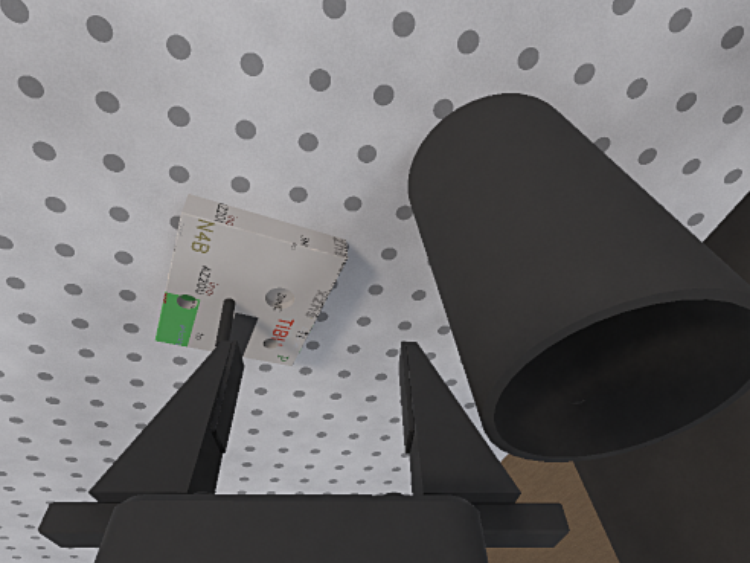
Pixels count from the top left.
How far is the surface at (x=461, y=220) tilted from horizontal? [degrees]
about 90 deg
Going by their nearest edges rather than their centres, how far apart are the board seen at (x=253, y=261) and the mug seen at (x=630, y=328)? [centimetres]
about 3.2 cm
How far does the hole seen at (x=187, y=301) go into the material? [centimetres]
about 0.5 cm
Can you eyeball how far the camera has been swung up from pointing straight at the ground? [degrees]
about 43 deg
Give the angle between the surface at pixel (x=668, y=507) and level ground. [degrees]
about 90 deg
